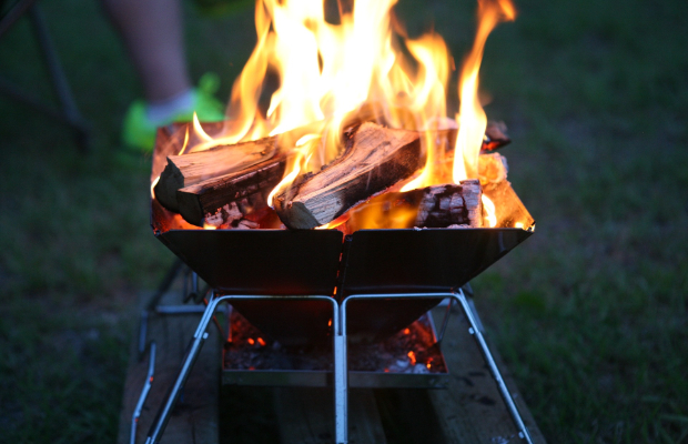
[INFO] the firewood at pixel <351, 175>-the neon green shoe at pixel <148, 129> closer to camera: The firewood.
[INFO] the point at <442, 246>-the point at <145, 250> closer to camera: The point at <442, 246>.
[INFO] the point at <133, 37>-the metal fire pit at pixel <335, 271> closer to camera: The metal fire pit at pixel <335, 271>.
